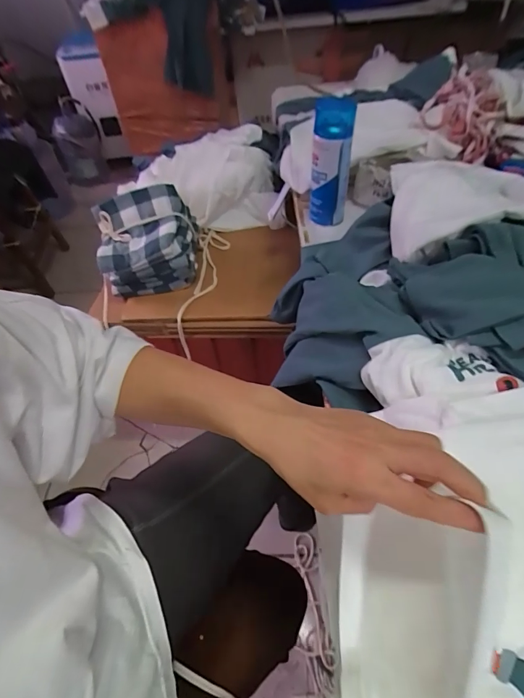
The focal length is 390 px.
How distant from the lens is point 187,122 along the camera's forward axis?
1797 millimetres

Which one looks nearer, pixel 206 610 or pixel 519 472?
pixel 519 472

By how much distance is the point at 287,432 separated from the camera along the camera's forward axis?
278mm

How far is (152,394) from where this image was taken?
1.066ft

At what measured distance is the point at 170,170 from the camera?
3.547 feet

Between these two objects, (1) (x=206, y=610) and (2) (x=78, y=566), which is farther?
(1) (x=206, y=610)

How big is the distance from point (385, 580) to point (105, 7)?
174.3cm

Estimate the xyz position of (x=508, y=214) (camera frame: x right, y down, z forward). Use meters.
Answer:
(0.289, -0.158, 0.451)

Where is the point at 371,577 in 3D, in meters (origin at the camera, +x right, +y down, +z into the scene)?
(0.089, 0.186, 0.313)

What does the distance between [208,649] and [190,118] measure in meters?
1.93

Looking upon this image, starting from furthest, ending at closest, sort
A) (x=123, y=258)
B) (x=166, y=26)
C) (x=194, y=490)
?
(x=166, y=26)
(x=123, y=258)
(x=194, y=490)

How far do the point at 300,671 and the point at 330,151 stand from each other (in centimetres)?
110.6

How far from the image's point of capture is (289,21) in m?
1.82

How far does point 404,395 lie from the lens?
0.39 meters

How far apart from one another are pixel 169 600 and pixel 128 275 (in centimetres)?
62.1

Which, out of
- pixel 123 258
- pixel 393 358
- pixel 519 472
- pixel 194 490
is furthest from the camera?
pixel 123 258

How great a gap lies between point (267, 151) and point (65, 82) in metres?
1.65

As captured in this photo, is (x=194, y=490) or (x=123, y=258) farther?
(x=123, y=258)

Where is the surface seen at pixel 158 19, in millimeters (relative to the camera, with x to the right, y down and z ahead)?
(-335, -1067, 1247)

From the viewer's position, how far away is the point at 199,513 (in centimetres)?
45.7

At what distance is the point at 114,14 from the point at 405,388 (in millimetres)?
1619

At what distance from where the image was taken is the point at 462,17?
183.1cm

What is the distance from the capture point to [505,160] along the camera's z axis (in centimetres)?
63.6
